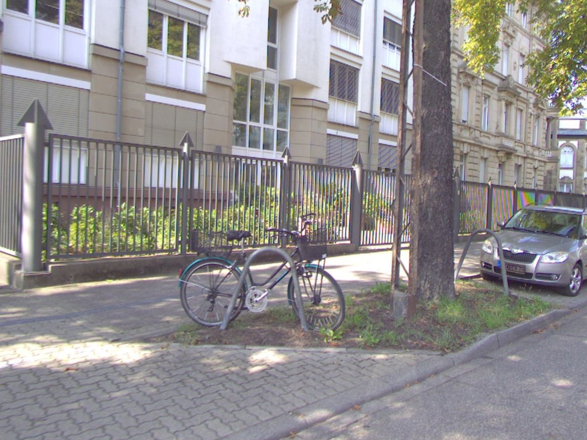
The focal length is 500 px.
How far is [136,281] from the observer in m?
7.18

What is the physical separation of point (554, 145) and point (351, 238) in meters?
34.2

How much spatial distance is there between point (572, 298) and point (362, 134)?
1448 cm

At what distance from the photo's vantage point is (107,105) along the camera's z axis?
1343cm

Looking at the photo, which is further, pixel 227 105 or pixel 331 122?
pixel 331 122

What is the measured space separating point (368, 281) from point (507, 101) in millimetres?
29224

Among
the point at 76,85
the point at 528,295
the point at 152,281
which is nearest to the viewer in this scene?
the point at 152,281

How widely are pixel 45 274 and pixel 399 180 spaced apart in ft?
15.9

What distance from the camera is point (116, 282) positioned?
7.20m

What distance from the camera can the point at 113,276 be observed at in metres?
7.50

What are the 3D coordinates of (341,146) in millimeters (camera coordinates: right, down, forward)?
(2036, -2983, 21028)

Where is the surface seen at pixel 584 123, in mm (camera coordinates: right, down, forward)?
(27770, -8911, 48168)

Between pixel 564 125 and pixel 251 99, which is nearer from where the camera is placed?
pixel 251 99

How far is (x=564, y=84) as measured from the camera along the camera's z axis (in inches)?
657

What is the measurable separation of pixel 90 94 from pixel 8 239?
668cm

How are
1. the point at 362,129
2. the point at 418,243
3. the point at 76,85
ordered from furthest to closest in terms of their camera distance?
the point at 362,129
the point at 76,85
the point at 418,243

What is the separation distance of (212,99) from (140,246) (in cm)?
746

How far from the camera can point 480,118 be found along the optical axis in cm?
3043

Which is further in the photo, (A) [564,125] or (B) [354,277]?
(A) [564,125]

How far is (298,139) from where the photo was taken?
63.9ft

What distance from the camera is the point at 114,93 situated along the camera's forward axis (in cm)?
1353

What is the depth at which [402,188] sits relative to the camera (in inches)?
230

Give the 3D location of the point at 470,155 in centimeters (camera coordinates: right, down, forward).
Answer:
(1044, -369, 2977)
